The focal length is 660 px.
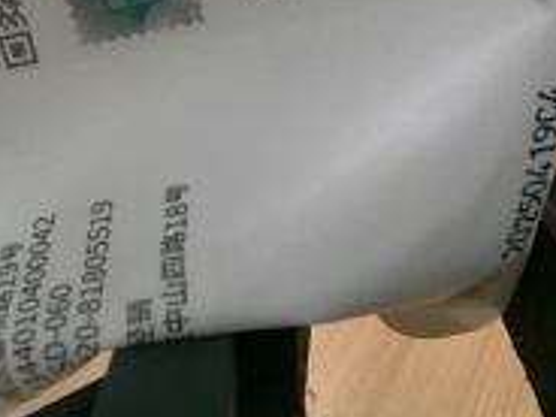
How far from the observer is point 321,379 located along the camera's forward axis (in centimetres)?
23.4

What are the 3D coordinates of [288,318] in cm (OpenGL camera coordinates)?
(0.1, -1.1, -6.6)

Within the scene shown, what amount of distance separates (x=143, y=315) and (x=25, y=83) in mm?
29

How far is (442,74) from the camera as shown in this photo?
0.205 ft

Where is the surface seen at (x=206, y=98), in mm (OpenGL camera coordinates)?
(-7, 12, -69)

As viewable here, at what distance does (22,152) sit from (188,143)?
19 millimetres

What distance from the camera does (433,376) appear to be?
0.760ft

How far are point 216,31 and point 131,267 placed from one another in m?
0.026

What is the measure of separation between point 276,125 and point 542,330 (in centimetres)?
4.2

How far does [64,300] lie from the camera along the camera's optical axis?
6.7 centimetres

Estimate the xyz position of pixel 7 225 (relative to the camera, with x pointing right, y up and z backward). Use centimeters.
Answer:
(-2.8, -0.2, -7.2)

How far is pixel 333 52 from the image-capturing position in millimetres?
66

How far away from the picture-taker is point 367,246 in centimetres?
6.4

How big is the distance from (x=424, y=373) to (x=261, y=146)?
18.7 centimetres

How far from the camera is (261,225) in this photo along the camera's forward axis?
0.064 m

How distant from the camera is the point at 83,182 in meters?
0.071

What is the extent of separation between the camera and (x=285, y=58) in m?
0.067

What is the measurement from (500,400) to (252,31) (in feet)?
0.632
